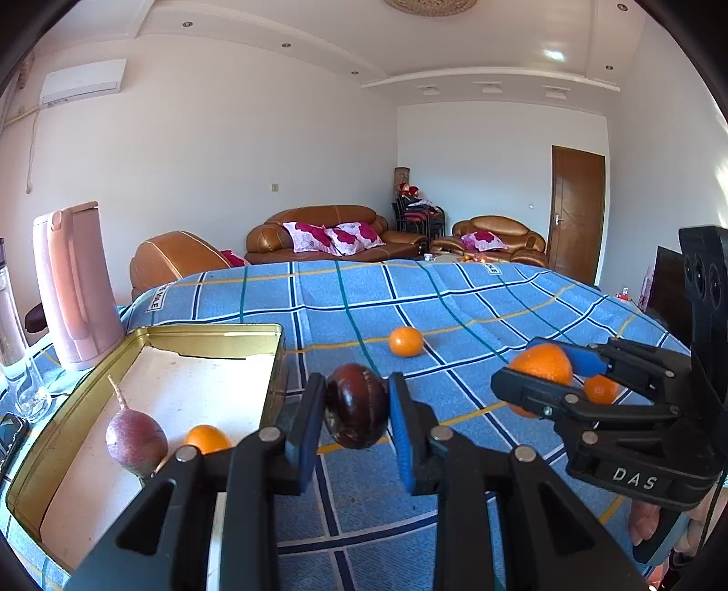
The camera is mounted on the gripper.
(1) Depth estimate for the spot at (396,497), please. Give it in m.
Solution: 0.153 metres
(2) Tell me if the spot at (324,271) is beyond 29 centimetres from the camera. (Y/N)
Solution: Y
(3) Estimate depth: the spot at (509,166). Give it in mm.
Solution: 3250 millimetres
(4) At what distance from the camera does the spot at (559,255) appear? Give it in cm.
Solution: 324.7 centimetres
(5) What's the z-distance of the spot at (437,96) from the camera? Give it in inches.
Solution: 128.7 inches
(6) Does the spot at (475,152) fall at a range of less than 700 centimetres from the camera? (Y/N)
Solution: Y
